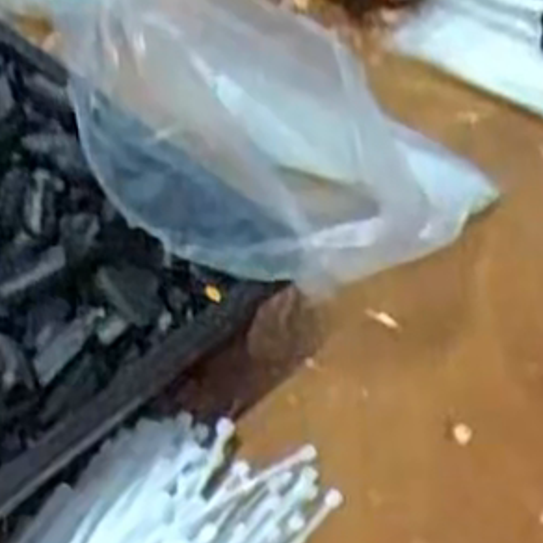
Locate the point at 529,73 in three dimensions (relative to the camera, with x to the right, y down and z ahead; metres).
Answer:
(0.144, -0.111, 0.761)

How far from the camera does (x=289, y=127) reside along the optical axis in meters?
0.671

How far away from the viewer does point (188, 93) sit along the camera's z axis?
645 mm

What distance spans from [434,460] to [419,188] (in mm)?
160

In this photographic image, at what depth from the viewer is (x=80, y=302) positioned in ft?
1.787

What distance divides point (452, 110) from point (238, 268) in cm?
24.8

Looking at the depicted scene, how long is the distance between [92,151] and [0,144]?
4.1cm

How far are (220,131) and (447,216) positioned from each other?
13.2 centimetres

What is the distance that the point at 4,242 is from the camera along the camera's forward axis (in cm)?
54.3

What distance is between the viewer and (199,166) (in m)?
0.608

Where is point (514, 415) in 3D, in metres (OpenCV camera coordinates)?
(0.114, 0.068, 0.633)

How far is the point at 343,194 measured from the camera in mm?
694

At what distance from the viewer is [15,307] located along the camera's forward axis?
536 millimetres

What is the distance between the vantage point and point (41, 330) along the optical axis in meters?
0.535

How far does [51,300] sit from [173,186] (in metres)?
0.085

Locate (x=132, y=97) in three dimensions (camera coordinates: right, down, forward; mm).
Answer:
(-67, -84, 636)

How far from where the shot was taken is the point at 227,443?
57.7 centimetres

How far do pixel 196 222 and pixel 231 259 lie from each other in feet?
0.100
